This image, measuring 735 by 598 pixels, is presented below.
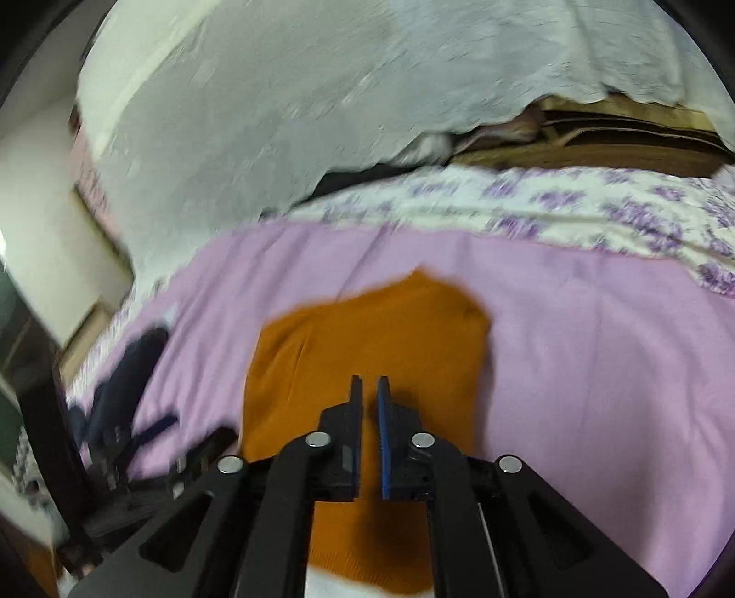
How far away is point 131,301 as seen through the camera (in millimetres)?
821

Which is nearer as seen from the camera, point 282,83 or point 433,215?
point 433,215

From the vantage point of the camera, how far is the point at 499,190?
27.7 centimetres

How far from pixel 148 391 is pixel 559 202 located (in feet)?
1.78

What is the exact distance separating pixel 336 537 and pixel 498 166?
49.7 centimetres

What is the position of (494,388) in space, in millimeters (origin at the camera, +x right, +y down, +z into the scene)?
(80, 49, 165)

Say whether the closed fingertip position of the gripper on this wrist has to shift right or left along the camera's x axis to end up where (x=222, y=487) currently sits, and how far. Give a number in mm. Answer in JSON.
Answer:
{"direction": "left", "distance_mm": 37}

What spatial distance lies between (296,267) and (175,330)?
240 millimetres

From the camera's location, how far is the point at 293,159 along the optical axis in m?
0.54

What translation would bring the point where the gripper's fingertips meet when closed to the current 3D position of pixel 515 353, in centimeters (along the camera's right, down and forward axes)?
(9.9, -0.9, 4.5)

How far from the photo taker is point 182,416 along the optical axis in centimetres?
25.3

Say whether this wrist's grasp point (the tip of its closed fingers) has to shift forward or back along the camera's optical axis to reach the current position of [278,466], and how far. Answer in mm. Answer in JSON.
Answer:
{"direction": "back", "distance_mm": 68}

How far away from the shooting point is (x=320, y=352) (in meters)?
0.17

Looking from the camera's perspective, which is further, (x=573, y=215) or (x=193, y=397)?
(x=193, y=397)

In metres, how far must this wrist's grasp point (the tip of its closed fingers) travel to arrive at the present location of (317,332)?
0.07

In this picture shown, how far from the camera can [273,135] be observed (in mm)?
497

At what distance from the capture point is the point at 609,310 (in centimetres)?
15.3

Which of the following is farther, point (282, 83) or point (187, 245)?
point (187, 245)

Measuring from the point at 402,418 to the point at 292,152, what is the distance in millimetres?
604

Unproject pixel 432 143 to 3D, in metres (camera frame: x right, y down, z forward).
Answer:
(0.111, -0.298, 0.427)

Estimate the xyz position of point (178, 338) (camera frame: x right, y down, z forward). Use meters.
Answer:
(-0.290, 0.039, 0.357)

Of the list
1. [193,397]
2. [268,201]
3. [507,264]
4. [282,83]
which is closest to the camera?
[507,264]

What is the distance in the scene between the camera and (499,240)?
0.791ft

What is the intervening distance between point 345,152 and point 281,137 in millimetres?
151

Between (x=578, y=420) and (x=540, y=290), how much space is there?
107 mm

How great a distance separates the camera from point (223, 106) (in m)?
0.45

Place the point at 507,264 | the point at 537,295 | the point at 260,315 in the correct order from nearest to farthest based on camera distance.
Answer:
the point at 537,295 → the point at 507,264 → the point at 260,315
